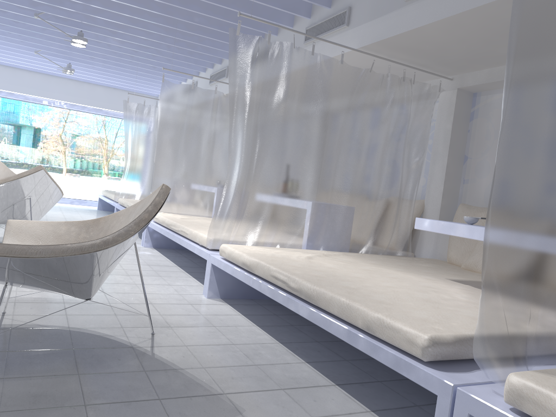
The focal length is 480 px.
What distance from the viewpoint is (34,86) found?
913 centimetres

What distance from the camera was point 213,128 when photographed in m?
5.58

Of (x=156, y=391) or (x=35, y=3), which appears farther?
(x=35, y=3)

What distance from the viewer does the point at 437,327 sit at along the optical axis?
167 cm

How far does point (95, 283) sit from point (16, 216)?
260cm

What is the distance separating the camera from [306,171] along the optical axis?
12.0ft

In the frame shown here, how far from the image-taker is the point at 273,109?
3.48 meters

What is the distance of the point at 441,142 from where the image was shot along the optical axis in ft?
14.0

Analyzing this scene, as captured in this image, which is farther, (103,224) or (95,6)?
(95,6)

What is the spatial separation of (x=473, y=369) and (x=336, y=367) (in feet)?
2.75

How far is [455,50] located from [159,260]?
10.3 feet

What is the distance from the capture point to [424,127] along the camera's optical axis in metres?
4.13

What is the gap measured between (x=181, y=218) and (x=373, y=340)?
3.34m

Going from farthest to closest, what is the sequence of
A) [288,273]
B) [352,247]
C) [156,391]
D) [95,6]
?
[95,6]
[352,247]
[288,273]
[156,391]

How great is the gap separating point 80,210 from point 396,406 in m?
7.91

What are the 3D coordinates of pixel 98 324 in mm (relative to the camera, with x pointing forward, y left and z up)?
(2465, 919, -594)

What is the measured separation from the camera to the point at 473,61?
3.75 meters

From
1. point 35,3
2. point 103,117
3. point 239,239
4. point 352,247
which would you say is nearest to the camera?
point 239,239

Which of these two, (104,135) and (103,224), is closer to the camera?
(103,224)

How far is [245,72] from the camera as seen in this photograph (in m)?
3.35

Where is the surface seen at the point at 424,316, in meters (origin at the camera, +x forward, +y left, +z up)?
(1.79, -0.55, -0.40)

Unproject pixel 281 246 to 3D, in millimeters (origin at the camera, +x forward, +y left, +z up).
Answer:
(3628, -27, -284)

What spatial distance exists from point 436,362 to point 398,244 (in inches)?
104
